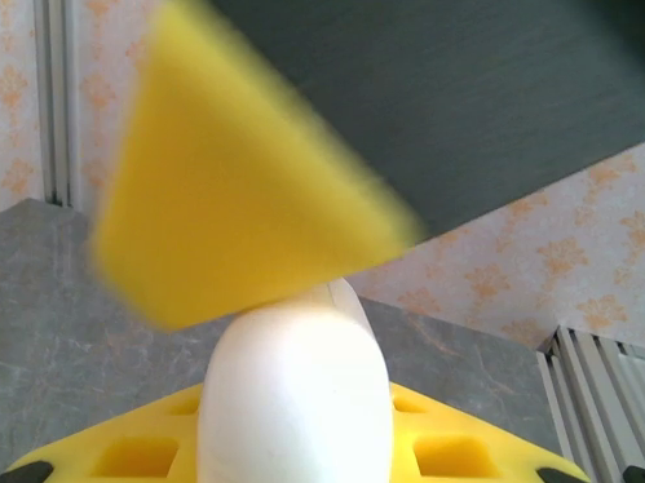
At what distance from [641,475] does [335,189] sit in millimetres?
557

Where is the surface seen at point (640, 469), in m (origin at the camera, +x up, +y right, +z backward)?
(-0.204, 0.284, -0.483)

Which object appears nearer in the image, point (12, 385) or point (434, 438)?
point (434, 438)

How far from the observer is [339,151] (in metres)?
0.048

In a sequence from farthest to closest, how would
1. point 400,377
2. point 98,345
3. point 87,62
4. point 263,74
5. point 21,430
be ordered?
point 87,62 → point 400,377 → point 98,345 → point 21,430 → point 263,74

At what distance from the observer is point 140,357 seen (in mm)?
481

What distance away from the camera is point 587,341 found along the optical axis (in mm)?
664

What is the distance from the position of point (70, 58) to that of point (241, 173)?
0.715 m

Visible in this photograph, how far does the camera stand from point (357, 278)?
710 mm

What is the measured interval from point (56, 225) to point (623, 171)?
688 mm

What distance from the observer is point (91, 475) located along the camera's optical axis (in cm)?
6.3

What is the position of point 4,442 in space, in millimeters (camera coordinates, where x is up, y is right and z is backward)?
(-154, -244, -376)

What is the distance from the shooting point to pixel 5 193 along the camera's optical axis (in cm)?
64.7

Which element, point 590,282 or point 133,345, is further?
point 590,282

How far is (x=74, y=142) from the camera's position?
0.701 meters

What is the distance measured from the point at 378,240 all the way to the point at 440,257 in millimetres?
642

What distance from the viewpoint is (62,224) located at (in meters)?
0.648

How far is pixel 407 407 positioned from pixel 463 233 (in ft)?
1.944

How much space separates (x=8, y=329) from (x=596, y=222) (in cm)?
64.8

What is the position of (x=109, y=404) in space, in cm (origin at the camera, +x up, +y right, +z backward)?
(-14.0, -18.3, -42.7)

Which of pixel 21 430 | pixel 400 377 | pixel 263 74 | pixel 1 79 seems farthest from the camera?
pixel 1 79

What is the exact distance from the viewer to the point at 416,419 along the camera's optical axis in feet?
0.259

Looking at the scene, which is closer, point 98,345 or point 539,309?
point 98,345
